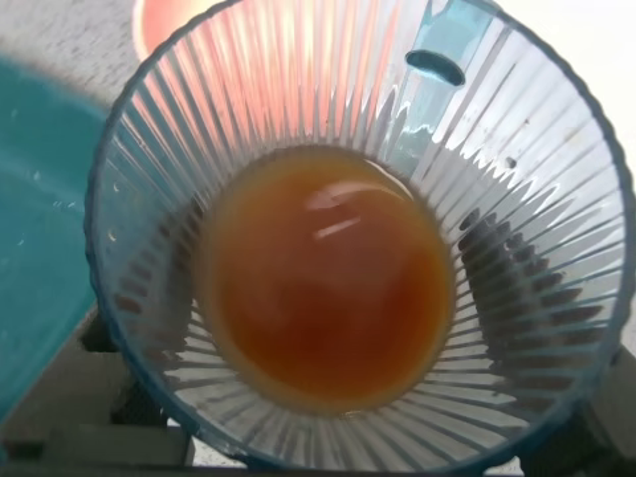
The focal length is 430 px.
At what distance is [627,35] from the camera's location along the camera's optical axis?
271mm

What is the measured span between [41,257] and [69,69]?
5.47 inches

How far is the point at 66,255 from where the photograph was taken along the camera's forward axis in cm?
26.8

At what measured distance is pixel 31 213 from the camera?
26.7 centimetres

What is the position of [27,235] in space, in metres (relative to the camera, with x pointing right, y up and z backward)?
(-0.187, 0.002, -0.264)

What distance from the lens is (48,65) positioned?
296 millimetres

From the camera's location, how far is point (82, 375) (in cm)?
7.1

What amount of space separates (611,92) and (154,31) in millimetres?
309

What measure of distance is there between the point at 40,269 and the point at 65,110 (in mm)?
101

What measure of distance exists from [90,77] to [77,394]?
302mm

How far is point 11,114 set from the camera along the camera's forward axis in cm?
25.0

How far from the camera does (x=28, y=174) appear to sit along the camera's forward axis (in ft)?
0.889

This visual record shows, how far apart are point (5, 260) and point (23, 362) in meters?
0.064

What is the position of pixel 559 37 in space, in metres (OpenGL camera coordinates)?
(0.157, 0.131, -0.289)

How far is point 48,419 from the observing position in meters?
0.063

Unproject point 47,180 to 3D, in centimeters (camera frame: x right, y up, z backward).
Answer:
(-17.9, 3.8, -27.3)

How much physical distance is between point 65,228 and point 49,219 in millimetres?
12

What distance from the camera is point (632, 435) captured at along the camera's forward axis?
2.70 inches
